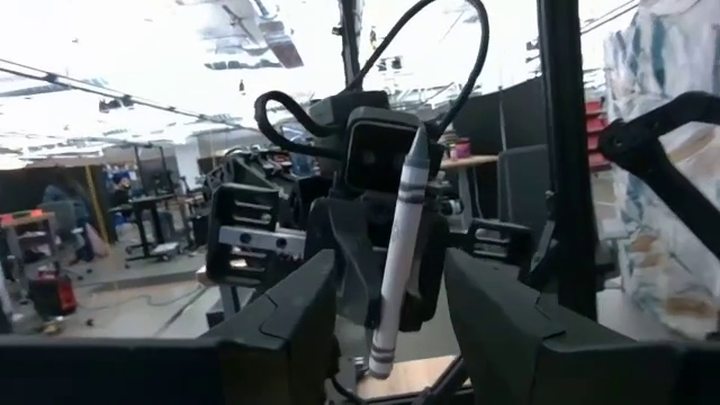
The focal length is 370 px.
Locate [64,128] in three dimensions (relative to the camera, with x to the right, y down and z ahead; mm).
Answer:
(-3688, -952, 4465)

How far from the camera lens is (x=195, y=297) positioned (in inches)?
148.11

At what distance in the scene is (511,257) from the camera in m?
0.219

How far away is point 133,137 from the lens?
15.553 ft

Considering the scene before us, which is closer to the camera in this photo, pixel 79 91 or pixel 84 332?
pixel 84 332

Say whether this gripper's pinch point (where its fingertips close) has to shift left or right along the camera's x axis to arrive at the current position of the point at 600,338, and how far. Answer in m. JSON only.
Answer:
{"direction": "right", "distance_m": 0.028}

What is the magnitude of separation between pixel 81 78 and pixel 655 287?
5.693 meters

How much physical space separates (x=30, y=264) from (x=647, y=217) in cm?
564.4

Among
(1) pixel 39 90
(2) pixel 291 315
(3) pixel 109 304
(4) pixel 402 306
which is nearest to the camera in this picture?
(2) pixel 291 315

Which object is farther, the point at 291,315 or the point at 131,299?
the point at 131,299

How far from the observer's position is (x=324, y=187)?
0.311 meters

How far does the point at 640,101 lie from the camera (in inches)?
74.68

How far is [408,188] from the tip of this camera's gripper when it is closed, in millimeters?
26

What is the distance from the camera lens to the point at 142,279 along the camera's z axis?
477.3cm

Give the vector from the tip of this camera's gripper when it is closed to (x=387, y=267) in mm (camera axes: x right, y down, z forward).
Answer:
(-1, 2, 17)

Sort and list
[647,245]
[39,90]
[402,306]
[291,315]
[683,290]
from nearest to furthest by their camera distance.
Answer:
[291,315] < [402,306] < [683,290] < [647,245] < [39,90]

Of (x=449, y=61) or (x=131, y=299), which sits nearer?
(x=131, y=299)

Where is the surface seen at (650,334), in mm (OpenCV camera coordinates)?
(1595, 714, 1992)

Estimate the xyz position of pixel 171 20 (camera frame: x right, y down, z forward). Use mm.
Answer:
(-2203, -2134, 4166)

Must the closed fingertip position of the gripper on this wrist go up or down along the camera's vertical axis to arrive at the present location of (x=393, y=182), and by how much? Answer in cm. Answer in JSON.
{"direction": "up", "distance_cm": 3.3}

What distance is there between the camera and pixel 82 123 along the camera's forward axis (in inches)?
177.72

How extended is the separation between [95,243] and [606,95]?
5733 mm

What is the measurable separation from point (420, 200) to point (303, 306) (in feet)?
0.203

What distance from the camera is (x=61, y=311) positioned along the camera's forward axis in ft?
12.268

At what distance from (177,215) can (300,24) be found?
3.058m

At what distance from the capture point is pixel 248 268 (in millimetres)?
211

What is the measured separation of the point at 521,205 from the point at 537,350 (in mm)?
2384
